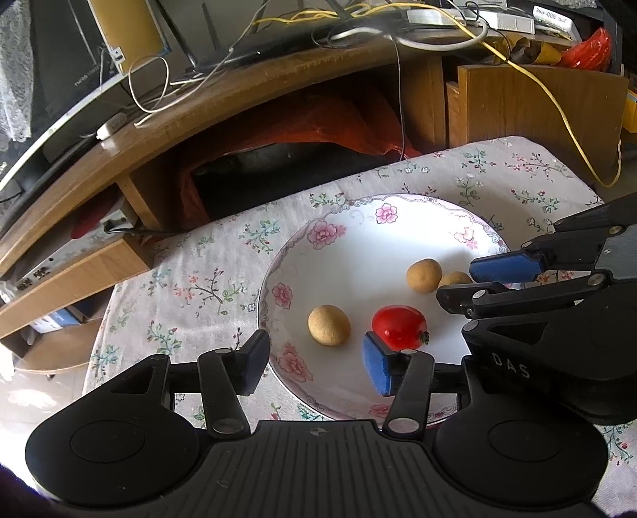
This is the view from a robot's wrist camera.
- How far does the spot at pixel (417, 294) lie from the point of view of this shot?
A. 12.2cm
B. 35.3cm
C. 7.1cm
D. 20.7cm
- D
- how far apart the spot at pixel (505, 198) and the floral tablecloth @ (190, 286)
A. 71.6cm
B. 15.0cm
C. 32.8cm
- C
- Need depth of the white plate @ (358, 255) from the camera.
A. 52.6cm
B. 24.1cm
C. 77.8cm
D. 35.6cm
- B
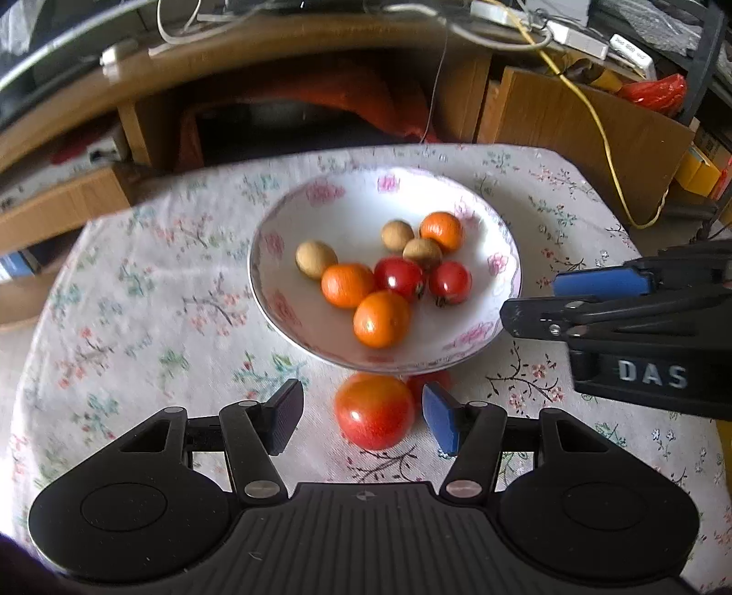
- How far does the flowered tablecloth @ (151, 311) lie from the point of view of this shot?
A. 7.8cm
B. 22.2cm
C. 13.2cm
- B
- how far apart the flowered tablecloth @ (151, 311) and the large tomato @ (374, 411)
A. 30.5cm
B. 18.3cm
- B
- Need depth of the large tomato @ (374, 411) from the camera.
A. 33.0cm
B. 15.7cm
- B
